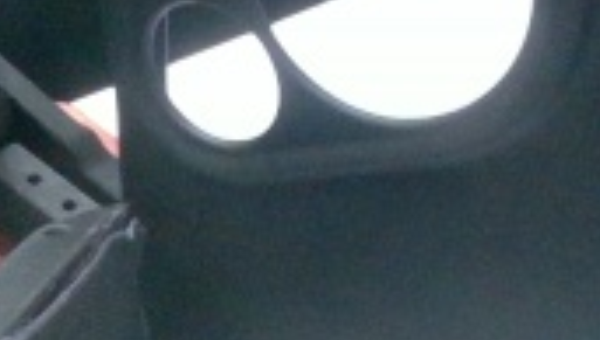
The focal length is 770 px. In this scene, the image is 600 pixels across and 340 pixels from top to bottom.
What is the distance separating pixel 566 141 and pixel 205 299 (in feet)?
0.22

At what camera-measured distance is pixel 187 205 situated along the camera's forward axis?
4.69 inches

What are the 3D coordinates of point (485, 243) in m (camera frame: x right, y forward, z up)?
(0.025, 0.101, -0.010)

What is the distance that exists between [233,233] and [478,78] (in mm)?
377

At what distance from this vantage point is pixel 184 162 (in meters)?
0.12

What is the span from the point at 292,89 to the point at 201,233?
0.03 meters

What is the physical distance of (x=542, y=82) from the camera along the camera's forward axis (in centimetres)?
9.1

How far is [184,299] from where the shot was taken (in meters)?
0.13

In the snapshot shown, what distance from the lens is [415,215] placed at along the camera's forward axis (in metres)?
0.10

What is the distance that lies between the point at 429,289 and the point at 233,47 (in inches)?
18.28

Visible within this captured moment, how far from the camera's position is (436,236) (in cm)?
10.4

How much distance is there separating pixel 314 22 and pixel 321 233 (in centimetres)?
47.1

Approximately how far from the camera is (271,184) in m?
0.11

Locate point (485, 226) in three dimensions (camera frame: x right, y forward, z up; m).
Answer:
(0.025, 0.100, -0.008)

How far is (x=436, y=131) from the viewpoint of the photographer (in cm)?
9.9

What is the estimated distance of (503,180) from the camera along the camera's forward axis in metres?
0.10

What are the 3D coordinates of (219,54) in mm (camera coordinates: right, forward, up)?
(-57, 552, 82)

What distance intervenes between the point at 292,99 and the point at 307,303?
33 millimetres
